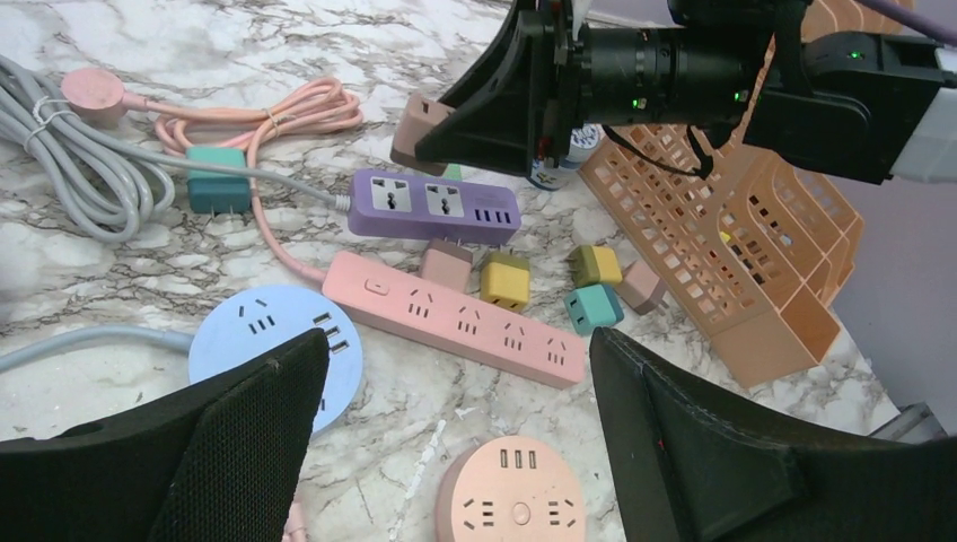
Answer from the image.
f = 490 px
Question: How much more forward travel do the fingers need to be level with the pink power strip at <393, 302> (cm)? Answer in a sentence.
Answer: The forward distance from the fingertips along the tool axis to the pink power strip at <393, 302> is 14.6 cm.

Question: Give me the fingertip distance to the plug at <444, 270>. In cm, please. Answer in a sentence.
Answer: The gap between the jaw tips and the plug at <444, 270> is about 26.6 cm.

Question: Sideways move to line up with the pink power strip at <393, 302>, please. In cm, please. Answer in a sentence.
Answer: The arm's lateral step to align the jaws with the pink power strip at <393, 302> is 6.0 cm left.

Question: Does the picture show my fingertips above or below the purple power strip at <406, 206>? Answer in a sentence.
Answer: In the picture, the fingertips are below the purple power strip at <406, 206>.

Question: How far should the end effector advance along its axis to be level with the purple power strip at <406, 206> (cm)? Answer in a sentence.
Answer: Only counting the approach direction, the purple power strip at <406, 206> is forward of the fingertip plane by 23.6 cm.

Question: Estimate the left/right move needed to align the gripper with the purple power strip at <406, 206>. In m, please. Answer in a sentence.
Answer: Laterally, the purple power strip at <406, 206> lies away from the gripper tips by 0.056 m left.

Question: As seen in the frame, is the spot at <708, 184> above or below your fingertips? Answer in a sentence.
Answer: The spot at <708, 184> appears above the fingertips in the frame.

